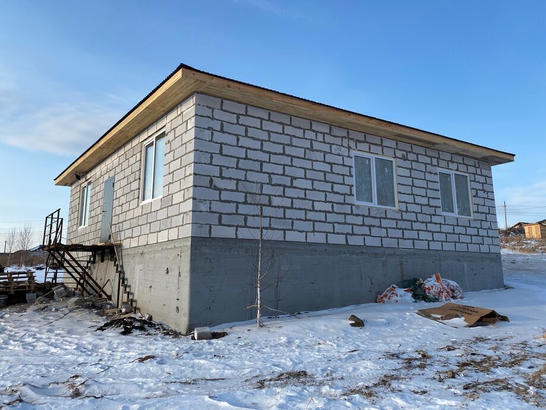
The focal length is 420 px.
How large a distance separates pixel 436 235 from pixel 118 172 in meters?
8.97

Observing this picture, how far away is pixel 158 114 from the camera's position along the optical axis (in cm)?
956

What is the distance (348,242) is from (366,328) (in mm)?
2665

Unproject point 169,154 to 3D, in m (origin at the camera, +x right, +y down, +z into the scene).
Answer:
(-2.22, -1.09, 8.94)

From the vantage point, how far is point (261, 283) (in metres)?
8.36

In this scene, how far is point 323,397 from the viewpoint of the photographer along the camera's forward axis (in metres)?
3.90

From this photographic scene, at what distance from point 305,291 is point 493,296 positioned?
518 centimetres

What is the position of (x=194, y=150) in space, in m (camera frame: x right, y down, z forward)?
(-1.51, -1.05, 8.01)

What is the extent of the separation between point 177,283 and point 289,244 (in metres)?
2.44

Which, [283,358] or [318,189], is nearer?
[283,358]

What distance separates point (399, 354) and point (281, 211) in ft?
13.0

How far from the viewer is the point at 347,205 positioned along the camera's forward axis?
32.4ft

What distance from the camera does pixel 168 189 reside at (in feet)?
28.7

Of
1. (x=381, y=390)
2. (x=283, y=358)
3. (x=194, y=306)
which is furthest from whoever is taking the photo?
(x=194, y=306)

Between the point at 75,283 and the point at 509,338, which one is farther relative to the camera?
the point at 75,283

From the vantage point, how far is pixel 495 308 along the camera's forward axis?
878 cm

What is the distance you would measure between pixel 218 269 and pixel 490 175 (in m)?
9.91

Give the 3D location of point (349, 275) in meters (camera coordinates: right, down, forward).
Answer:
(1.77, 1.61, 9.59)

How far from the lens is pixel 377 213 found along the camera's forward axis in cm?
1036

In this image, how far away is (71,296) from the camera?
12516mm

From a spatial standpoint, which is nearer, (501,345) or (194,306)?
(501,345)

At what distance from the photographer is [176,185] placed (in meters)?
8.46

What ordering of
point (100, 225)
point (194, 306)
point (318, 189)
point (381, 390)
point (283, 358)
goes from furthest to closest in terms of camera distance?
point (100, 225) → point (318, 189) → point (194, 306) → point (283, 358) → point (381, 390)
